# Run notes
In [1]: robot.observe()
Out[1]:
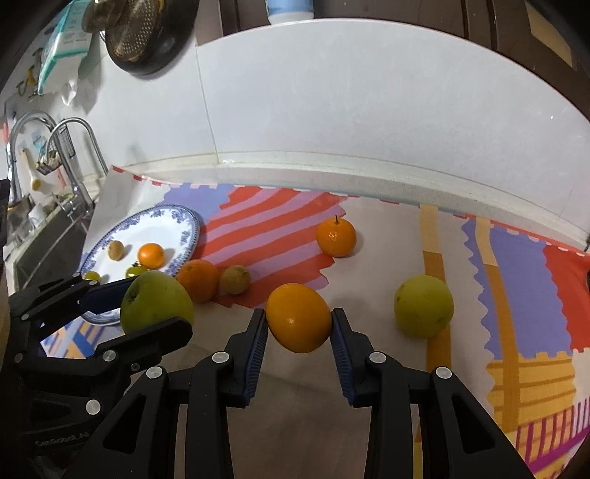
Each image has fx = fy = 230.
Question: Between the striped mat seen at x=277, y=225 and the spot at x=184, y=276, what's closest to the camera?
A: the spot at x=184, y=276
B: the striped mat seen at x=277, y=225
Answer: A

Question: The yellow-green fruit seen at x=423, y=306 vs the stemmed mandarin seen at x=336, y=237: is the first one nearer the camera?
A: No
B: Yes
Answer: B

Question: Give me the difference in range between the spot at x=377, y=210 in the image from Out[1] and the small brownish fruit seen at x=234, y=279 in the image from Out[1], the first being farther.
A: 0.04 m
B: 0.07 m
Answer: B

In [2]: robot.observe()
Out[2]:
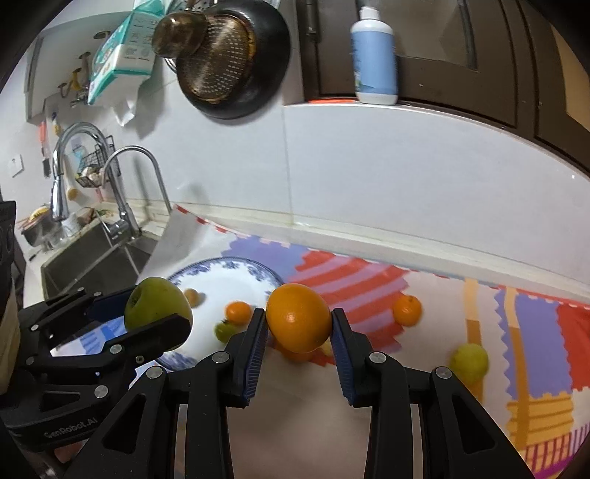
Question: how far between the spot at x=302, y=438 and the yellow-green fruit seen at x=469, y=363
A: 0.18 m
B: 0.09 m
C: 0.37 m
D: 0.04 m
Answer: A

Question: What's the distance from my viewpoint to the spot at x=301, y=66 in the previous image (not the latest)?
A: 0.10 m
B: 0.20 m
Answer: B

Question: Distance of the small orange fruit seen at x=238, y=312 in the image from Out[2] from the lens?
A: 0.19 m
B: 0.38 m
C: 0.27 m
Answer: C

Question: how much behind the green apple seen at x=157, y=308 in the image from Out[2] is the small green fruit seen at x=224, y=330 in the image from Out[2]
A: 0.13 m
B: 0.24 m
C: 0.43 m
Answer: A

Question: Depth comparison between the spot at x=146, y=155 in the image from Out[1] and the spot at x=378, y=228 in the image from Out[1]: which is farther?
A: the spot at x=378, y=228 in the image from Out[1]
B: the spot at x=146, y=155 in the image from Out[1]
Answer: B

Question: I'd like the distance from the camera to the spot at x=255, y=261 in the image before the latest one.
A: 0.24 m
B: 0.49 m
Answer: A

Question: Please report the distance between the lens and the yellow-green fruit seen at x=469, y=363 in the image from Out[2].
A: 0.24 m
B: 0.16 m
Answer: B

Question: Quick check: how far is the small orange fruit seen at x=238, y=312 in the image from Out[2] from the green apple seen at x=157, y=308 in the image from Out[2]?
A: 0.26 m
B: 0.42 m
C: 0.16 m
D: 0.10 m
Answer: C

